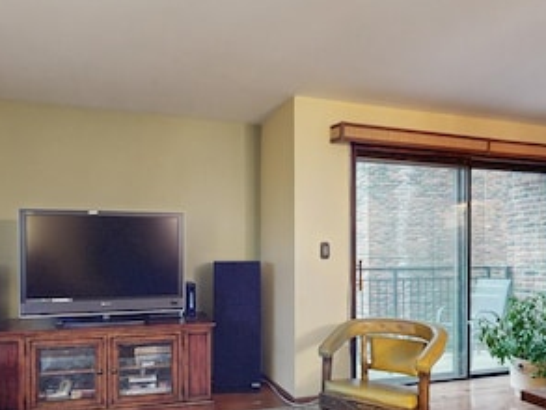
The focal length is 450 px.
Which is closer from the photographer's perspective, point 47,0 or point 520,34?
point 47,0

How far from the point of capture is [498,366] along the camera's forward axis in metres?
4.53

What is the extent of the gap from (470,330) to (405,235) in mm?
1146

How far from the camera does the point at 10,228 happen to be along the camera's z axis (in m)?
3.70

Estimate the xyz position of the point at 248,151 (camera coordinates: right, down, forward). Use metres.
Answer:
(-0.25, -0.49, 4.49)

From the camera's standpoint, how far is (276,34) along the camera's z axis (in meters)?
2.73

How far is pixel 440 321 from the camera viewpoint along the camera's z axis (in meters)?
4.40

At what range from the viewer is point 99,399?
10.3 feet

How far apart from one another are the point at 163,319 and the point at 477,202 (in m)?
3.17

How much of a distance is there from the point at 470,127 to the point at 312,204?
1.76 m

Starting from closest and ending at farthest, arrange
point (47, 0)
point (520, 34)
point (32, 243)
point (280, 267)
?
point (47, 0) → point (520, 34) → point (32, 243) → point (280, 267)

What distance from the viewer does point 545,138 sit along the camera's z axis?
4719mm

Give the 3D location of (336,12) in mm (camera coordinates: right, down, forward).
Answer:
(319, -987, 2508)

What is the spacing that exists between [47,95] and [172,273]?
1.74m

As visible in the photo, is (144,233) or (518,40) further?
(144,233)

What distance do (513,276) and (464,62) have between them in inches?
98.5

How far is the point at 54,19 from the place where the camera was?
251cm

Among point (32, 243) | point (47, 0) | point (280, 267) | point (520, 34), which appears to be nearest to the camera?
point (47, 0)

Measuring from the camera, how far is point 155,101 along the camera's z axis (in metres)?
3.83

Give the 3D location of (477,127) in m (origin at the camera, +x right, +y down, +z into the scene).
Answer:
(1.89, -0.69, 4.41)

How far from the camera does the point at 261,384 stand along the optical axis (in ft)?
13.1

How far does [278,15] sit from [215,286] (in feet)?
7.30

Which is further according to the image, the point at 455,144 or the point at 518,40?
the point at 455,144
